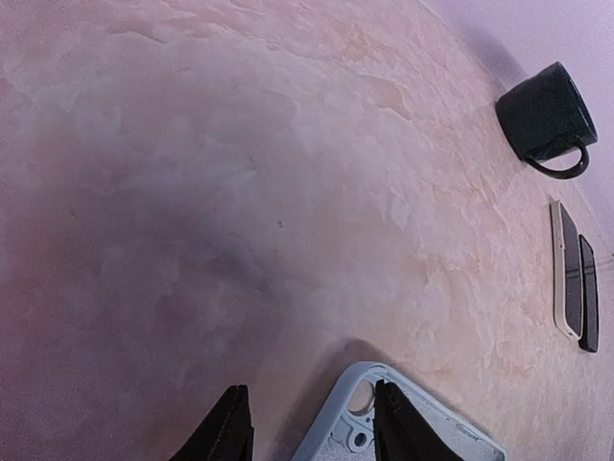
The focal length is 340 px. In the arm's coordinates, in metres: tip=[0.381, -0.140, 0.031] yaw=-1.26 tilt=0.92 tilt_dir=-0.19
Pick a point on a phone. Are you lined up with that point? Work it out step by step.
Phone: pixel (566, 240)
Where the gripper would land if lowered straight down: (274, 388)
Error right in the picture: about 0.335 m
Error up in the picture: about 0.096 m
Picture right, in the arm's axes = (cos(yaw), sin(yaw)) = (cos(-1.26), sin(-1.26)) = (0.306, -0.952)
Picture up, in the arm's axes = (-sin(yaw), cos(yaw)) = (0.952, 0.306)
Move = error right * picture right + error up * picture up = 0.335 * (0.306, -0.952) + 0.096 * (0.952, 0.306) = (0.194, -0.290) m
Target = tip + move = (0.381, -0.140) + (0.194, -0.290) = (0.575, -0.430) m
Distance to move = sqrt(0.194^2 + (-0.290)^2) = 0.349 m
Lined up (within 0.02 m)? 0.349 >= 0.02, so no
